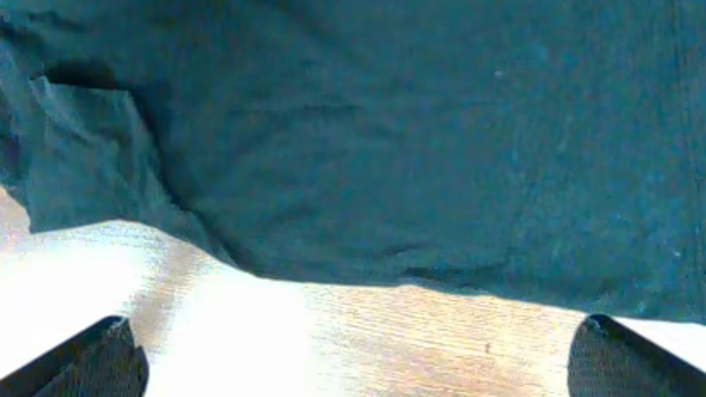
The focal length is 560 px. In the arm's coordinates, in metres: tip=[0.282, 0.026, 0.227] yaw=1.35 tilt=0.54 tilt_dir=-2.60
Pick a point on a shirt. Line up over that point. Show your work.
Shirt: at (408, 60)
Going straight down, the gripper lands at: (517, 187)
Error right in the image ≈ -0.065 m
Error up in the image ≈ 0.074 m
Image right, in the arm's axes = (cos(yaw), sin(yaw)) = (cos(1.35), sin(1.35)) = (0.219, 0.976)
Image up, in the arm's axes = (-sin(yaw), cos(yaw)) = (-0.976, 0.219)
Move = error right × image right + error up × image up = -0.065 × (0.219, 0.976) + 0.074 × (-0.976, 0.219) = (-0.086, -0.047) m
Target = tip + move = (0.282, 0.026) + (-0.086, -0.047) = (0.196, -0.021) m
Length of the move = √((-0.086)² + (-0.047)²) = 0.098 m
Lined up before moving (within 0.02 m)? 0.098 ≥ 0.02, so no
